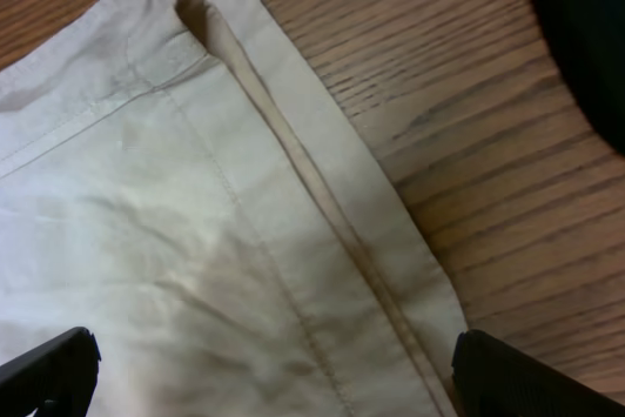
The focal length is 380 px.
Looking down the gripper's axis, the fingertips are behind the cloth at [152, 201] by 90 mm.
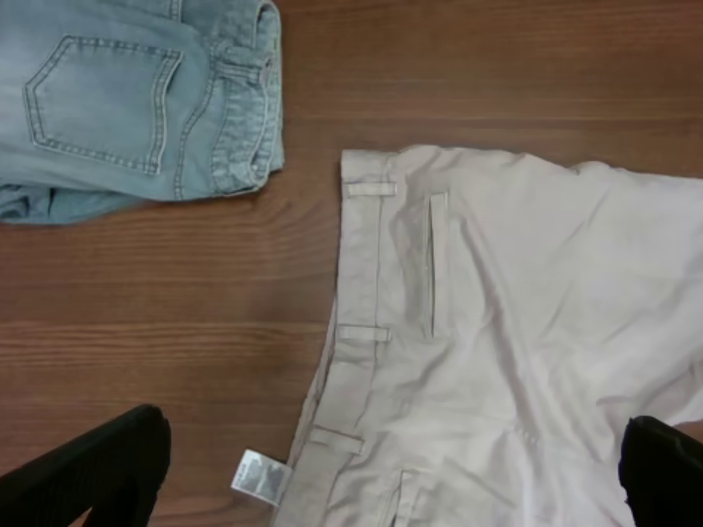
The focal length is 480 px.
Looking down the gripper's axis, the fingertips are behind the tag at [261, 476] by 242 mm.
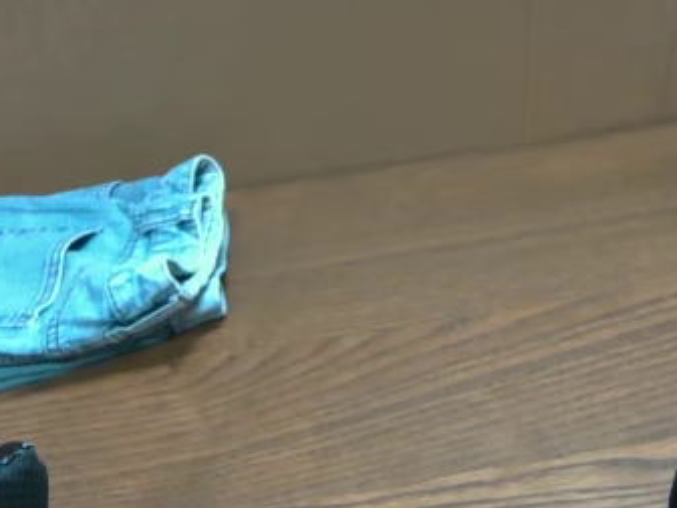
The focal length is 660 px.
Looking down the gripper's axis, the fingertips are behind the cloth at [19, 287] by 310 mm.
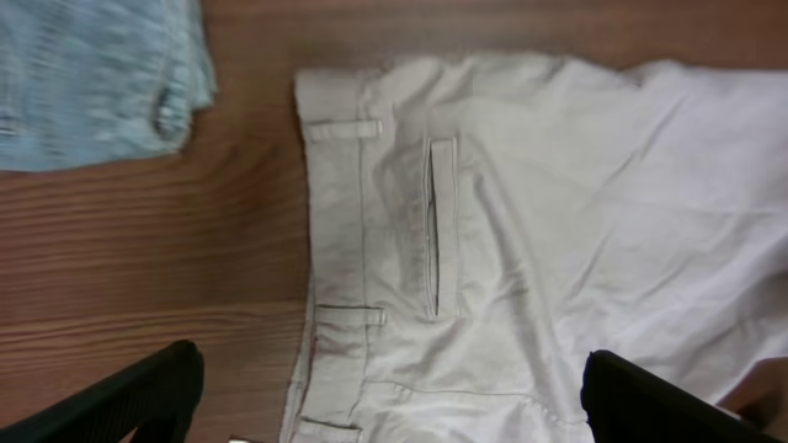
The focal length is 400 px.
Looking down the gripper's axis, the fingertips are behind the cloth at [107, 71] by 180 mm.
